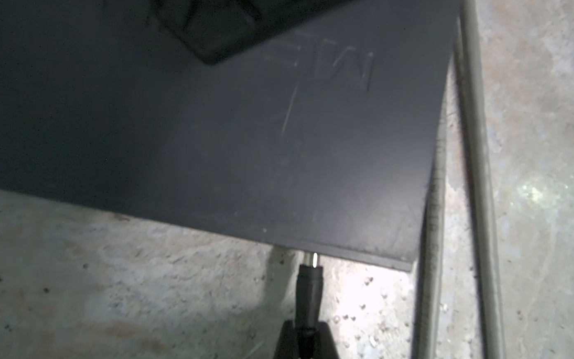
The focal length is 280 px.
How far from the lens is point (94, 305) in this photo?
0.097m

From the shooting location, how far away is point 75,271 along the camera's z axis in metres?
0.097

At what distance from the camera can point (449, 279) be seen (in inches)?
4.36

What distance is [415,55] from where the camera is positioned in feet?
0.303

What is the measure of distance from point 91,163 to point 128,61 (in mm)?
30

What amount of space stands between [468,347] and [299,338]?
0.253ft

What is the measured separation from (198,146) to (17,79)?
2.06 inches

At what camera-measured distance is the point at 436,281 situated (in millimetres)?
105

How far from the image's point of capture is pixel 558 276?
0.116 metres

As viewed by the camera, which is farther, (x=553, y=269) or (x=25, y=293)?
(x=553, y=269)

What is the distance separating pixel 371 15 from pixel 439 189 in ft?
0.216

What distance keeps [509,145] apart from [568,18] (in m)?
0.062

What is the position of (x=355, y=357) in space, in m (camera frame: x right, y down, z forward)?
(0.026, 0.063, 0.106)

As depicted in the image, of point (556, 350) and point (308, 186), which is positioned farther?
point (556, 350)

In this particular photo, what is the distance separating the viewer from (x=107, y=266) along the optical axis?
9.8 cm

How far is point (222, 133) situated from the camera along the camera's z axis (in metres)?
0.085

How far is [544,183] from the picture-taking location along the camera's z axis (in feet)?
0.379

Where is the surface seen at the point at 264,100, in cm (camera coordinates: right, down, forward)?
(-0.7, -2.3, 8.7)

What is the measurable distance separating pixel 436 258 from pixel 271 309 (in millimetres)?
65

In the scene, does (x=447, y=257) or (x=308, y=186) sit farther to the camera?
(x=447, y=257)

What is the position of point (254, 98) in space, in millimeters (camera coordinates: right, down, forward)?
(-10, -23, 87)
